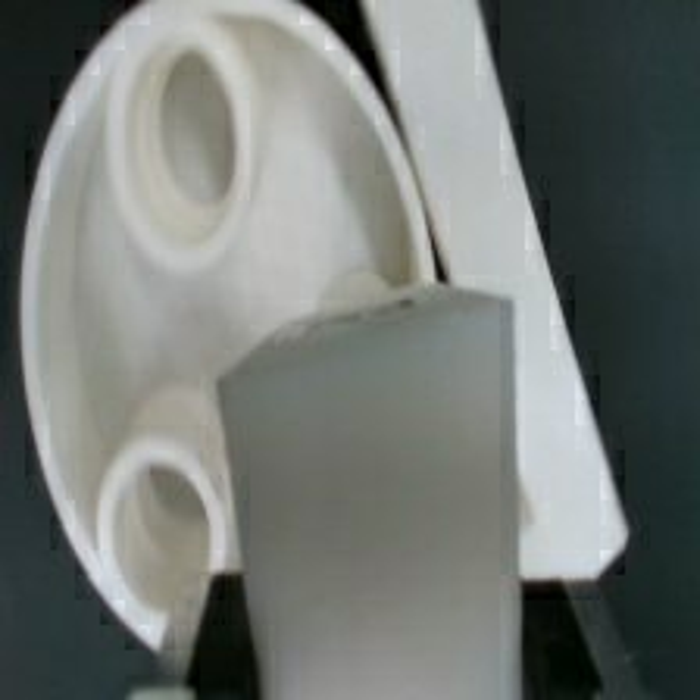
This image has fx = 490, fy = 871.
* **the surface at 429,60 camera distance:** 11.0 centimeters
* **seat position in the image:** 79,314
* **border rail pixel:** 470,189
